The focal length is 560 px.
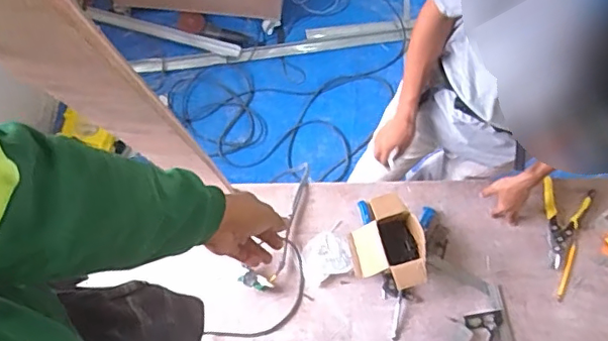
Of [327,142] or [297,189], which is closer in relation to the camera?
[297,189]

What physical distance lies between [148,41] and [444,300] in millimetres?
1506

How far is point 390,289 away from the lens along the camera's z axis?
54.04 inches

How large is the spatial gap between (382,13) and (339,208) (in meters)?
1.245

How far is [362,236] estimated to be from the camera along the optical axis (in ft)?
4.509

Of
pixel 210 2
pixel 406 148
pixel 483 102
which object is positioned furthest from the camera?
pixel 210 2

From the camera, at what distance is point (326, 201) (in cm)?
144.6

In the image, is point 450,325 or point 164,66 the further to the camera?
point 164,66

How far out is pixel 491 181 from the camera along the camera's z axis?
1.413 meters

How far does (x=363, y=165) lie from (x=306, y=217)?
461mm

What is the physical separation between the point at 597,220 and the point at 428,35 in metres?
0.678

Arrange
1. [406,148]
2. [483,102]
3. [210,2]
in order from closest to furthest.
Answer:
[483,102] → [406,148] → [210,2]

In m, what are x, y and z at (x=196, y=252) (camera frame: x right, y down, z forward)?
(-0.251, 0.192, 1.316)

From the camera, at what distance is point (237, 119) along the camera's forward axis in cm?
219.3

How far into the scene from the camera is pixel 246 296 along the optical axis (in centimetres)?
135.5

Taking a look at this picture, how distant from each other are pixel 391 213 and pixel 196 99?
1127 mm

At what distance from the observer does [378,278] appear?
138.0cm

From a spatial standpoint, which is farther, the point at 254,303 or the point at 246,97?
the point at 246,97

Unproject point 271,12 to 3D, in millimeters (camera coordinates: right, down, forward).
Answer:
(-125, -602, 2149)

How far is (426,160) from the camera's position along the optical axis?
1.907 m

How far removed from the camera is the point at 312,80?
87.83 inches

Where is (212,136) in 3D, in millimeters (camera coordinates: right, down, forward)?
(-352, -130, 2171)

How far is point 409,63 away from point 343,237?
0.454 m
